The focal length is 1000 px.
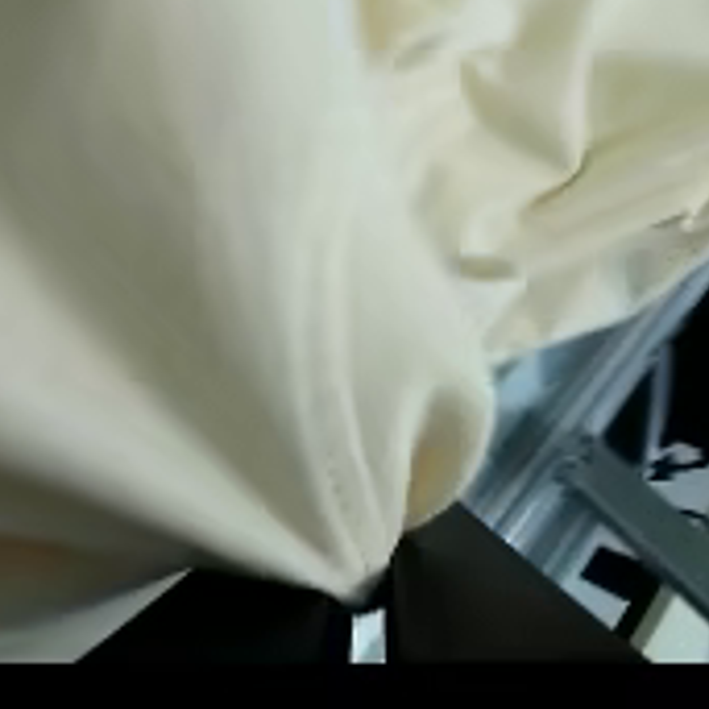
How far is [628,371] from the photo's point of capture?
0.622m

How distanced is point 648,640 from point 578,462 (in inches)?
14.09

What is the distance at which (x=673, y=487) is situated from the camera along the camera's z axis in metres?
0.810

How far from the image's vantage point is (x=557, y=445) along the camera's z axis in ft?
1.901

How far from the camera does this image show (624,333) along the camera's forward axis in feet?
2.039

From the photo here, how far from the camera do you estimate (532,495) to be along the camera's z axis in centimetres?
56.7

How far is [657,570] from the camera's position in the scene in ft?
1.749

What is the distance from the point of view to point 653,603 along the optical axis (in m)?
0.872

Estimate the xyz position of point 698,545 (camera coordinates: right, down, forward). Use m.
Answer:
(0.184, 0.102, 0.534)

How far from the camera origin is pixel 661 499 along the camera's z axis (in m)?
0.559

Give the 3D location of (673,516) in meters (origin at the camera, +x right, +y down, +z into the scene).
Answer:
(0.176, 0.089, 0.548)

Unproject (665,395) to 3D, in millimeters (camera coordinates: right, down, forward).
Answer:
(215, 29, 689)

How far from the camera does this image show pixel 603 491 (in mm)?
562
